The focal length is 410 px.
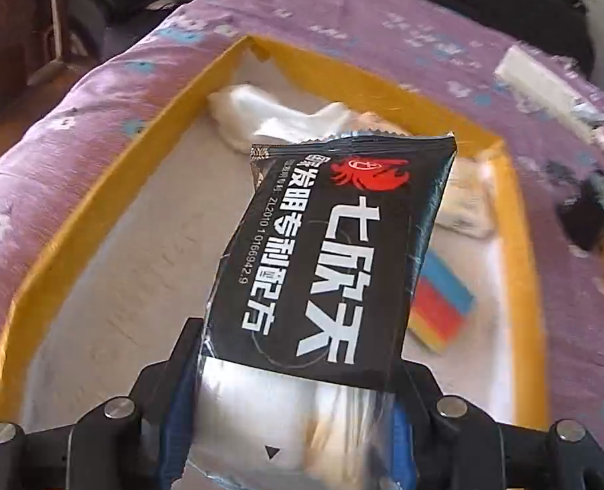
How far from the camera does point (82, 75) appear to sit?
0.706 metres

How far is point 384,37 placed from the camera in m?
0.481

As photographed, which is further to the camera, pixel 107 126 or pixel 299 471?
pixel 107 126

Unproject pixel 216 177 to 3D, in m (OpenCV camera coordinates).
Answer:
(-0.052, -0.041, 0.244)

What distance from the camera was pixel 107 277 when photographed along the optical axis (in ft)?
0.601

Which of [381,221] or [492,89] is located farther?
[492,89]

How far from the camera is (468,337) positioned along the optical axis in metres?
0.227

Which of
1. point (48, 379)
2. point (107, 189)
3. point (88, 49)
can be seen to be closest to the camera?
point (48, 379)

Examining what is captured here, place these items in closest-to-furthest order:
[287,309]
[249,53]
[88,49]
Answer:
[287,309] < [249,53] < [88,49]

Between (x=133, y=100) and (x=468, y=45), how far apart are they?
21.62 inches

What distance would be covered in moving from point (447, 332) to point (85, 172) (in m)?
0.224

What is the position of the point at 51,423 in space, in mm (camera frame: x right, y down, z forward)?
(-103, 76, 136)

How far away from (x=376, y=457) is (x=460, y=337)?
6.32 inches

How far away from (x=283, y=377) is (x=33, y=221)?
172 mm

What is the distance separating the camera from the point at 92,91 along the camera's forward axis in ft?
0.851

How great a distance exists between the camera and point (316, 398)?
88 mm

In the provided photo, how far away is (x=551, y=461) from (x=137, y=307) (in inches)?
6.87

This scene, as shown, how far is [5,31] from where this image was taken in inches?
20.10

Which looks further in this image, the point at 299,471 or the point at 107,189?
the point at 107,189

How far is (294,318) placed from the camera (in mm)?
97

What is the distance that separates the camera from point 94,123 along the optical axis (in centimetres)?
23.8

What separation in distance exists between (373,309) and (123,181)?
0.506ft

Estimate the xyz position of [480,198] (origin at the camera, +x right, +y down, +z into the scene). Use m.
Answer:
(0.133, -0.033, 0.283)
